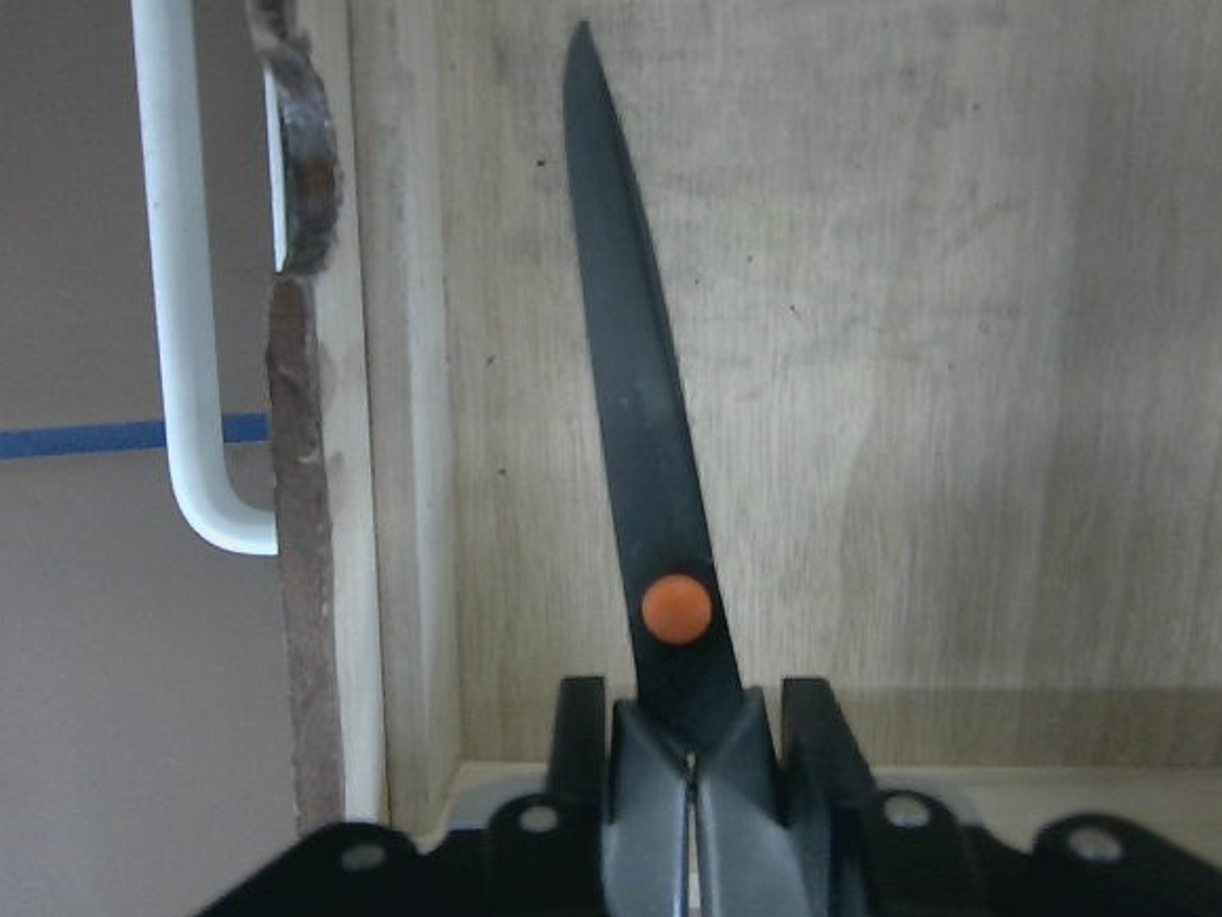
Operator: Would `dist(the blade) < dist(the handle)` evaluate to true, with dist measured from the camera?
A: no
B: yes
Robot: B
Operator: Would a hand coming straight in from the right edge of the frame pass the blade's horizontal position before reaching the handle's?
A: yes
B: no
Robot: A
Operator: A vertical line sweeps across the photo from left to right. Which does it reach last, the handle or the blade?
A: the blade
B: the handle
Robot: A
Operator: If someone said the handle is farther from the camera than the blade, would they be wrong or right?
A: right
B: wrong
Robot: A
